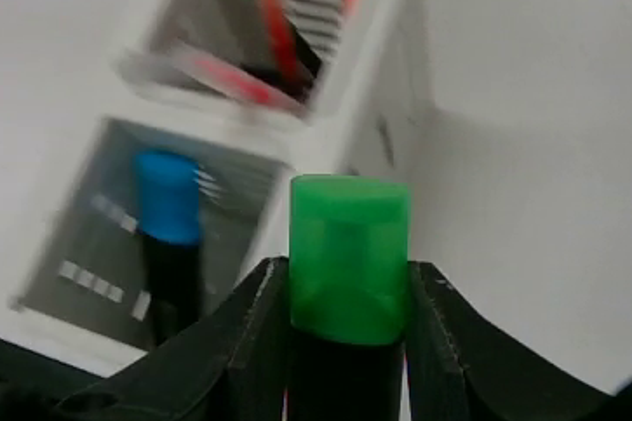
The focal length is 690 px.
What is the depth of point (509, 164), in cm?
35.1
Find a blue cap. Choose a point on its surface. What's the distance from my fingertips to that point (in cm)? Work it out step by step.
Where the fingertips would meet: at (346, 275), depth ≈ 14.9 cm
Blue cap: at (164, 174), depth ≈ 25.9 cm
Forward = object depth - fingertip depth = 25.9 - 14.9 = 11.0 cm
Right of the fingertips ≈ -6.8 cm
Down from the fingertips ≈ -2.3 cm
Distance = √(forward² + right² + down²) = √(11.0² + (-6.8)² + (-2.3)²) = 13.1 cm
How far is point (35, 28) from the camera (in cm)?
43.6
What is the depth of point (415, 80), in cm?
33.6
